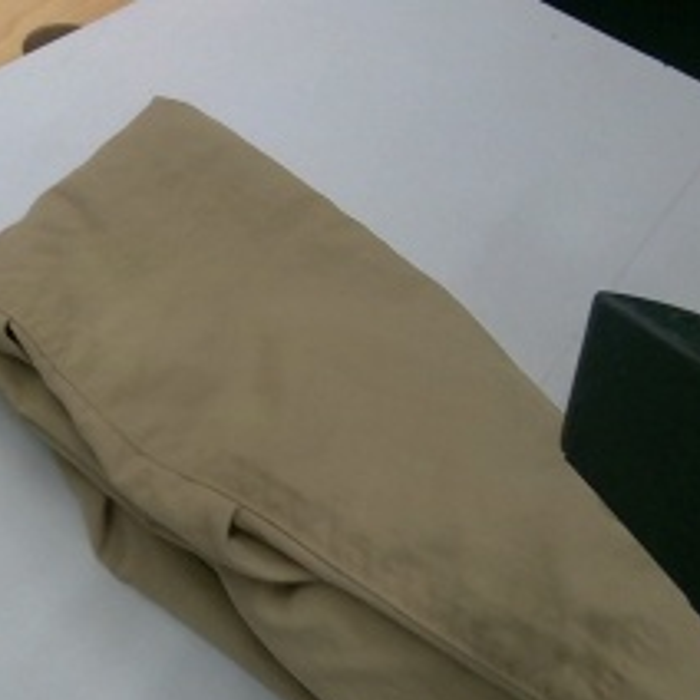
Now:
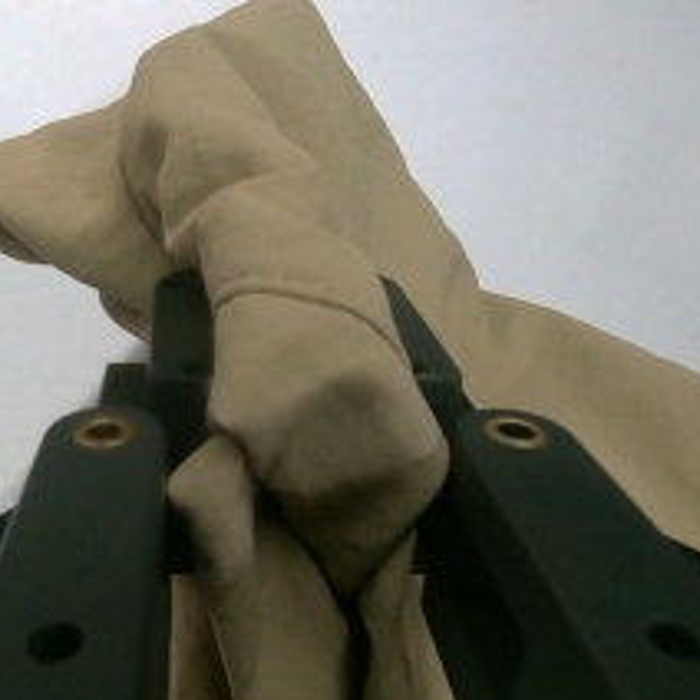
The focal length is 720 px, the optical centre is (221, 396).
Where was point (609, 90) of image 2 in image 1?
[529, 119]
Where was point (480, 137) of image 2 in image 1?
[409, 152]
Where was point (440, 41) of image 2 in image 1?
[388, 84]
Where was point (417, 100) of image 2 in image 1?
[361, 126]
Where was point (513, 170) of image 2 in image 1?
[433, 175]
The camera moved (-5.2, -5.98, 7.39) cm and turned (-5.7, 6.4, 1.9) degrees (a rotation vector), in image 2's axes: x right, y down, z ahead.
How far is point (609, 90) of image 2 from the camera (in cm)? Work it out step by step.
In image 1: (529, 119)
Lens distortion: small
Without the rotation = (529, 119) rotated by (5.7, -6.4, -1.9) degrees = (439, 38)
Parallax in x = 439 - 609 = -170 px
Pixels from centre = 439 - 221 = 218 px
Depth = (focal length × move right - pixels from centre × move ahead) / parallax = (720 × (-5.2) - 218 × 7.39) / (-170) = (-3744 - 1611.02) / (-170) = -5355.02 / (-170) = 31.5 cm
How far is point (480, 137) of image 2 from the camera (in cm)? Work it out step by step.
In image 1: (409, 152)
Lens distortion: small
Without the rotation = (409, 152) rotated by (5.7, -6.4, -1.9) degrees = (321, 71)
Parallax in x = 321 - 480 = -159 px
Pixels from centre = 321 - 221 = 100 px
Depth = (focal length × move right - pixels from centre × move ahead) / parallax = (720 × (-5.2) - 100 × 7.39) / (-159) = (-3744 - 739) / (-159) = -4483 / (-159) = 28.2 cm
